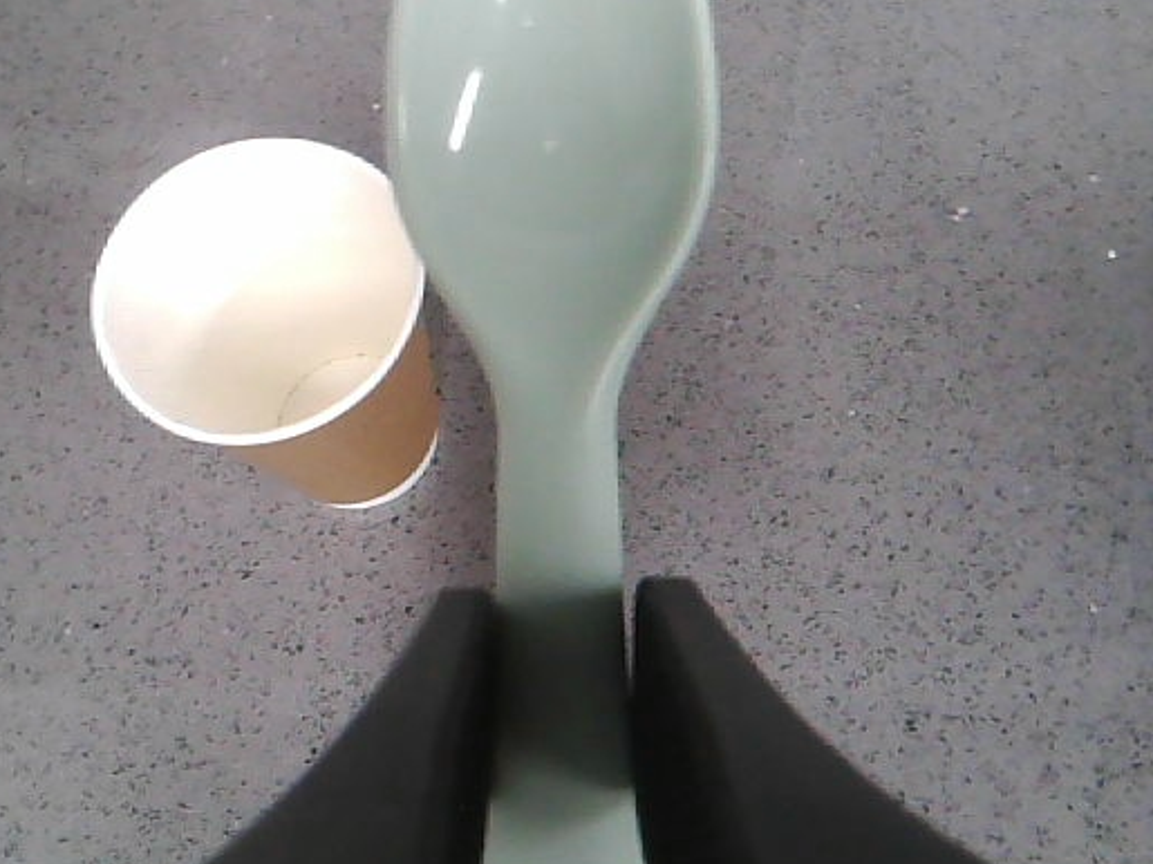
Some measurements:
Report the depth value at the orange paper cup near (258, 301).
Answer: 36.6 cm
